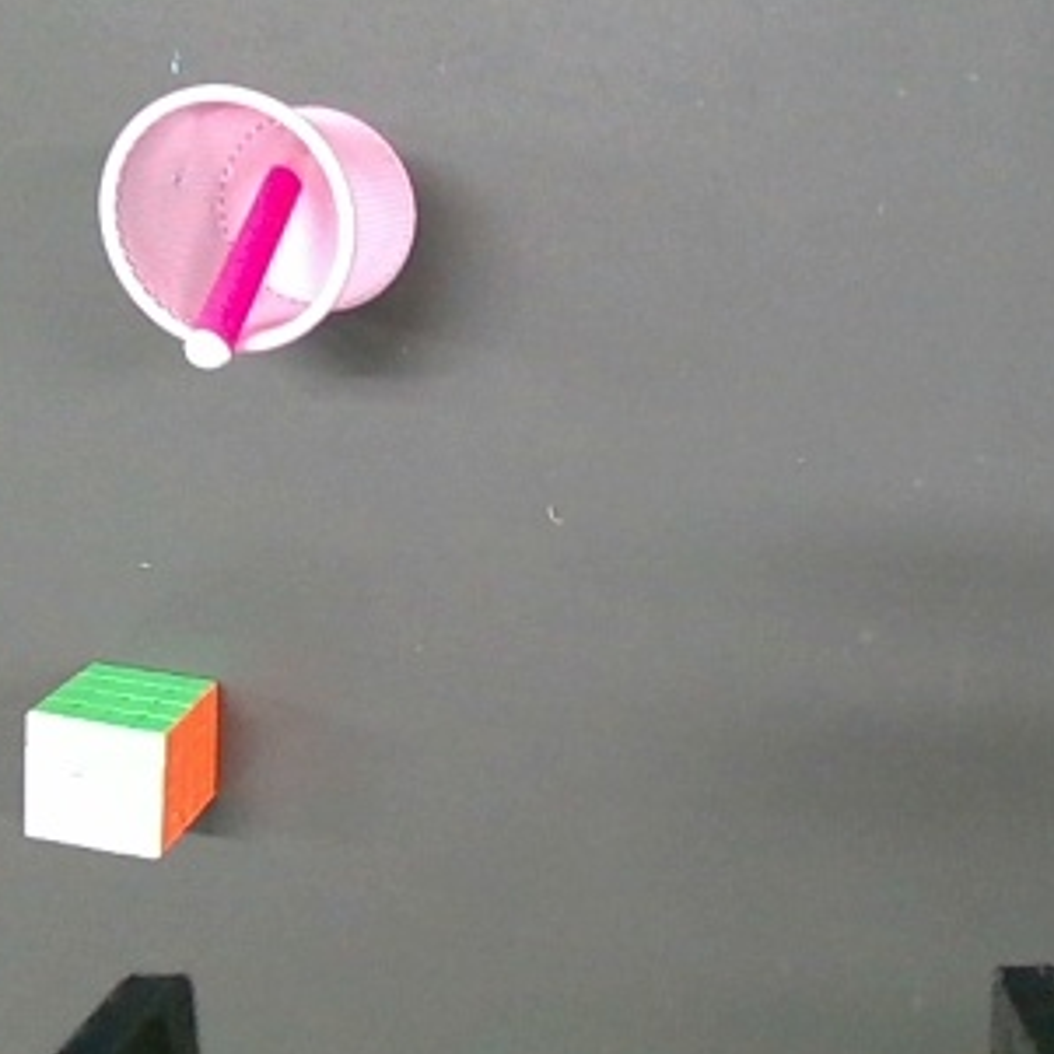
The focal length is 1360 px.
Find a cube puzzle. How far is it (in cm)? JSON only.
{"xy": [120, 751], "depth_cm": 56.7}
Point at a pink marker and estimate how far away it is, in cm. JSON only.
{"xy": [211, 341], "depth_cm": 46.1}
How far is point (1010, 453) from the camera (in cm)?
56.8
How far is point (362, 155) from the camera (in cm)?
51.2
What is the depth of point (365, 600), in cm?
60.5
